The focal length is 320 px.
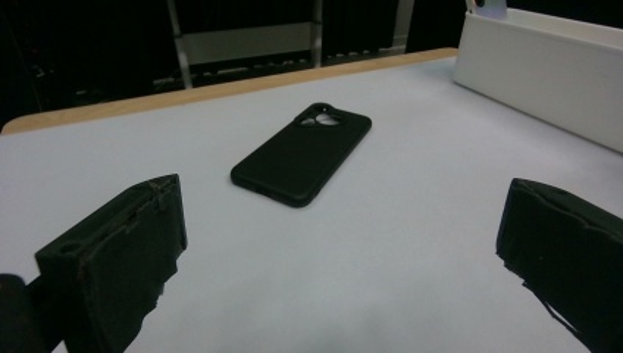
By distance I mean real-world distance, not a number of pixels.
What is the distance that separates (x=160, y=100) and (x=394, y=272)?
0.391 metres

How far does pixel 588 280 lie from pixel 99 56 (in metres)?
1.894

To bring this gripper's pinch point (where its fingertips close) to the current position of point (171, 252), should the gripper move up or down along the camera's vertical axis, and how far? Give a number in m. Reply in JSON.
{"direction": "down", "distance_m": 0.018}

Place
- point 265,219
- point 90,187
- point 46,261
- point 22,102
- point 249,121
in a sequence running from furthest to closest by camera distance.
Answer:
point 22,102 → point 249,121 → point 90,187 → point 265,219 → point 46,261

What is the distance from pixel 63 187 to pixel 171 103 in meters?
0.205

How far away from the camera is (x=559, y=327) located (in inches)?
7.13

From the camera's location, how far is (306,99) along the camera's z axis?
1.369 ft

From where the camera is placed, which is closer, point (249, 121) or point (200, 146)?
point (200, 146)

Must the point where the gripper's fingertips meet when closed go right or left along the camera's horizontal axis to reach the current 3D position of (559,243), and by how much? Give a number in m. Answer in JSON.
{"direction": "right", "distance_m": 0.046}

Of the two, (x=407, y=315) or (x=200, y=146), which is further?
(x=200, y=146)

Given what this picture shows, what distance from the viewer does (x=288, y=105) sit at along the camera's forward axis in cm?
40.3

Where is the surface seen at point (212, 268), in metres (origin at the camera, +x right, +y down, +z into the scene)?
(-0.064, 0.059, 0.206)

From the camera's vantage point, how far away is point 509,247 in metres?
0.085

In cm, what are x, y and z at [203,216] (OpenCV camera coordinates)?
(-8.2, 3.0, 24.2)

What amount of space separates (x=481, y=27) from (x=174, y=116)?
0.399m

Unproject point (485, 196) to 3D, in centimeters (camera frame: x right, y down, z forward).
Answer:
(14.8, 1.7, 27.1)

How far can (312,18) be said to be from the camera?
5.722 ft

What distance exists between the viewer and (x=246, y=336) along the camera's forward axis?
0.172 metres

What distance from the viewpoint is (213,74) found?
2.004m

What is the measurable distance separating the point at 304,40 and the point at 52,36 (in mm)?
1229

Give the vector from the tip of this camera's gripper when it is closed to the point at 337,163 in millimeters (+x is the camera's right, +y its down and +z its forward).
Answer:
(13, -14, 178)

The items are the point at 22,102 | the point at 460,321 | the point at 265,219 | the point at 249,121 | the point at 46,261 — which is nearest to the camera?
the point at 46,261

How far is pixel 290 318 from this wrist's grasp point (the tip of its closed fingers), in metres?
0.107

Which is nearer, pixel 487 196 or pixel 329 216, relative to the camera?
pixel 329 216

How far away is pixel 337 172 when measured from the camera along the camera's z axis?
0.291 meters

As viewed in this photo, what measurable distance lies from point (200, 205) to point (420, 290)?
17.2cm

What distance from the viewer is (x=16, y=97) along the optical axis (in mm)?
1089
